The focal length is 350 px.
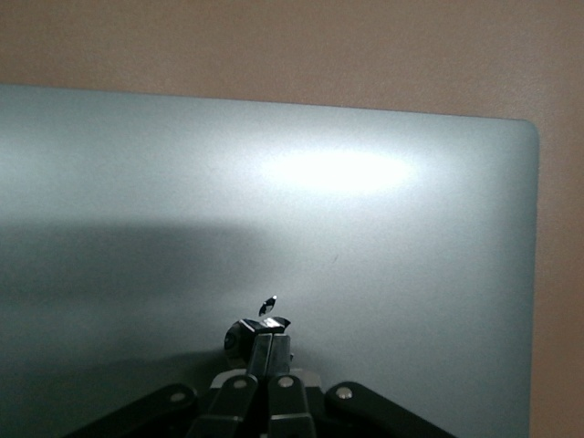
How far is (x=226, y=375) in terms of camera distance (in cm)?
15.3

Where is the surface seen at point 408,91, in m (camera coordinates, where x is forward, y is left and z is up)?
(0.178, -0.057, 0.066)

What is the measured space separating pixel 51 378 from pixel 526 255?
0.234m

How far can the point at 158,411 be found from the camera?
0.335 feet

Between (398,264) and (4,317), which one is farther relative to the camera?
(398,264)

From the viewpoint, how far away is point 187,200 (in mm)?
150

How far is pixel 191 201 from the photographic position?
151 millimetres

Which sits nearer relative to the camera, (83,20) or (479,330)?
(83,20)

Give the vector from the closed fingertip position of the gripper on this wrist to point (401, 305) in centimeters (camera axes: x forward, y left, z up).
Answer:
(1.1, -6.3, 2.1)

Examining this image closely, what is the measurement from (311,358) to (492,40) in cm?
19.0

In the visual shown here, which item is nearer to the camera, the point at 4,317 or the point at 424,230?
the point at 4,317

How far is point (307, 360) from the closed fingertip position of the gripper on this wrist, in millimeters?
17

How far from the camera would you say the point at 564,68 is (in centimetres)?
19.8

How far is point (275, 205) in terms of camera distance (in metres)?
0.159

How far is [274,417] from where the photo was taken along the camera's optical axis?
0.093m

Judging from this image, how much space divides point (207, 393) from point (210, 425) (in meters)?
0.035

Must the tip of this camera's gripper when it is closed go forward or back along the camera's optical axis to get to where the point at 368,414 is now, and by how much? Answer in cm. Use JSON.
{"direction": "back", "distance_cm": 6.6}

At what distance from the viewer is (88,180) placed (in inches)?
5.55

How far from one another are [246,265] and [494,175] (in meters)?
0.136

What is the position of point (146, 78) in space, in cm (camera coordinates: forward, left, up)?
(15.1, 6.4, 6.2)

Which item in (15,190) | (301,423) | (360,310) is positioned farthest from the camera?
(360,310)

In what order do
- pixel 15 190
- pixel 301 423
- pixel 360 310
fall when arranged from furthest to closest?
pixel 360 310 > pixel 15 190 > pixel 301 423

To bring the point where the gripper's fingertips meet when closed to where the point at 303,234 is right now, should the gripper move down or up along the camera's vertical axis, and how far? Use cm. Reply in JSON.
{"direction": "up", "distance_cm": 5.7}

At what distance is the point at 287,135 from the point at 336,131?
2.3 cm

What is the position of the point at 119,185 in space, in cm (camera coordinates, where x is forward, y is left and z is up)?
(14.4, 7.2, 1.5)

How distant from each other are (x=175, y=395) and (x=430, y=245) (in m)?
0.132

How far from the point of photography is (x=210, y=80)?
0.157m
